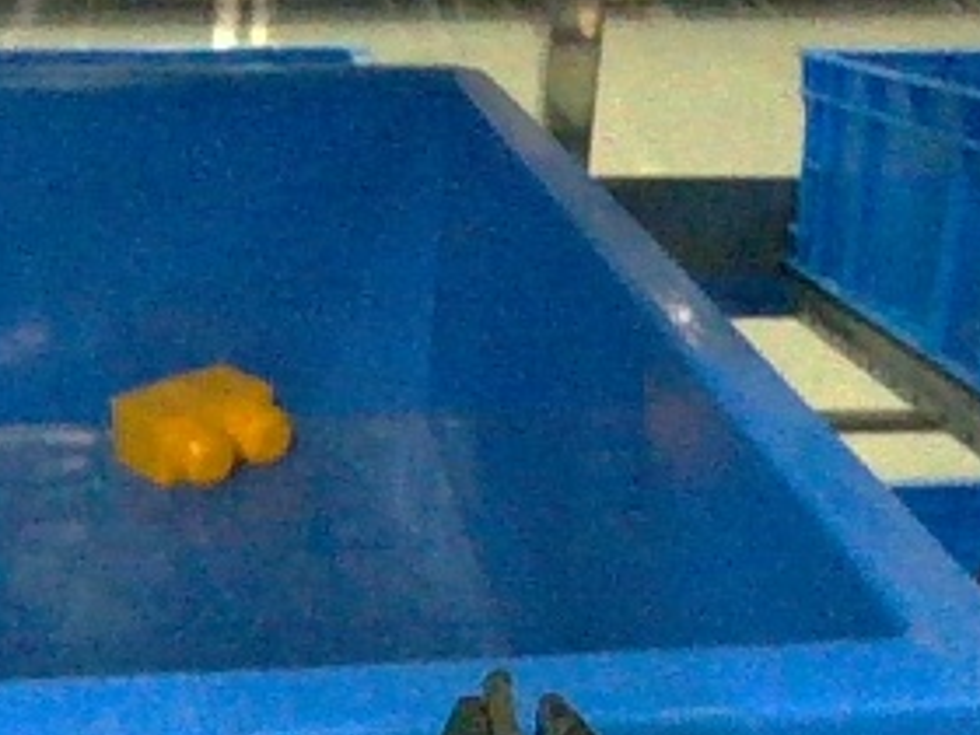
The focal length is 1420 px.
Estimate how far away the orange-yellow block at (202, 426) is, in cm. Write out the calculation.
Actual size ≈ 7.1 cm
Endpoints: (122, 456), (273, 401)
Apparent size = √((273 - 122)² + (456 - 401)²) = 161 px
Depth = focal length × actual size / apparent size = 1420 × 7.1 / 161 = 62.6 cm
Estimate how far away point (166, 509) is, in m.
0.60
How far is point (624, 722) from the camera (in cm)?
19.4
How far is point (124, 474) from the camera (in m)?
0.63
